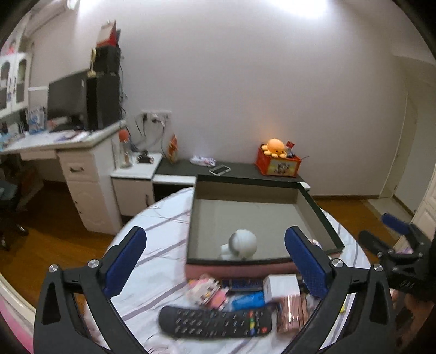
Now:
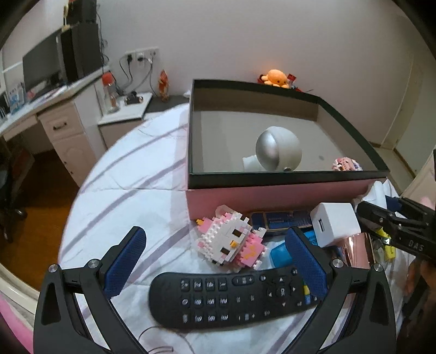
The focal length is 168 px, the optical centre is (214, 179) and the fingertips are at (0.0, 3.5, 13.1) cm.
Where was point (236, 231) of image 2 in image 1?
[210, 288]
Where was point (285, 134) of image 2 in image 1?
[244, 237]
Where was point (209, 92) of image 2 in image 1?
[208, 184]
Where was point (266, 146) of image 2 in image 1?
[233, 243]
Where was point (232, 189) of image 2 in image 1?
[210, 266]
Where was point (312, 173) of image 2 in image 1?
[260, 260]
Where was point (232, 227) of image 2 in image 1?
[208, 285]
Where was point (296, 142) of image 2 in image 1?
[253, 240]
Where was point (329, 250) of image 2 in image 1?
[274, 304]
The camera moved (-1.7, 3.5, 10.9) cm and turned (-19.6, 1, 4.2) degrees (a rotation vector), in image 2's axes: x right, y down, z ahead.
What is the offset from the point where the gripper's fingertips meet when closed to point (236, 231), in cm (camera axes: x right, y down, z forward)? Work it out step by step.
Same point in image 1: (210, 288)
Lens distortion: noticeable, but triangulation still works here
With the camera's turn undone = (210, 288) rotated by (19.6, -1, -4.2) degrees = (213, 219)
Parallax in x = 213 - 236 = -23 px
Pixels from centre = 213 - 214 = -1 px
Depth = (focal length · move right - pixels from centre · move ahead) / parallax = (168 · (-1.7) - (-1) · 10.9) / (-23) = (-285.6 - (-10.9)) / (-23) = -274.7 / (-23) = 11.9 cm
Right of the camera ≈ 1.7 cm
Down from the camera ≈ 3.9 cm
Offset = (right, down, depth) - fingertips = (1.7, 3.9, 11.9) - (0.0, 3.5, 13.1) = (1.7, 0.4, -1.2) cm
Between the fingers? yes
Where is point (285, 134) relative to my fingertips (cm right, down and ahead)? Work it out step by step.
Same point in image 1: (244, 237)
Lens distortion: small
With the camera's turn undone = (244, 237) rotated by (19.6, -1, -4.2) degrees = (241, 175)
Parallax in x = 241 - 285 = -44 px
Pixels from centre = 241 - 214 = 27 px
Depth = (focal length · move right - pixels from centre · move ahead) / parallax = (168 · (-1.7) - 27 · 10.9) / (-44) = (-285.6 - 294.3) / (-44) = -579.9 / (-44) = 13.2 cm
Right of the camera ≈ 6.1 cm
Down from the camera ≈ -3.8 cm
Offset = (right, down, depth) - fingertips = (6.1, -3.8, 13.2) - (0.0, 3.5, 13.1) = (6.1, -7.3, 0.1) cm
Between the fingers? no
